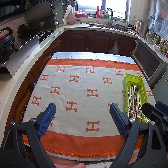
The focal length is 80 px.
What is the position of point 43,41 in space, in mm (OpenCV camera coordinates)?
(-351, -371, 553)

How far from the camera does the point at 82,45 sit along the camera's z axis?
106.2cm

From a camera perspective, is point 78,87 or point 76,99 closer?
point 76,99

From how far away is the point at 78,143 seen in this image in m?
0.22

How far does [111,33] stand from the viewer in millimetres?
887

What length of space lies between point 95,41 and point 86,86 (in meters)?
0.89

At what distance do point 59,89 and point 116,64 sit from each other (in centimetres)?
39.2

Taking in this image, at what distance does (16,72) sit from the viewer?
305mm

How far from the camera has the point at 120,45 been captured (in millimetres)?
1006

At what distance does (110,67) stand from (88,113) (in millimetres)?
324

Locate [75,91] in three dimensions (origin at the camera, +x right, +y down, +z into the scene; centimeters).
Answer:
(-3.8, 3.2, 36.4)

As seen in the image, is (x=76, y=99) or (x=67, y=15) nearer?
(x=76, y=99)

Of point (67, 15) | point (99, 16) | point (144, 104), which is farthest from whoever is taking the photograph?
point (99, 16)

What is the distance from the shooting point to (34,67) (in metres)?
0.44

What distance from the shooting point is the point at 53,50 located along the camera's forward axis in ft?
2.26

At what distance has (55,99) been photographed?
1.092 ft

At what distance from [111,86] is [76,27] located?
915 millimetres
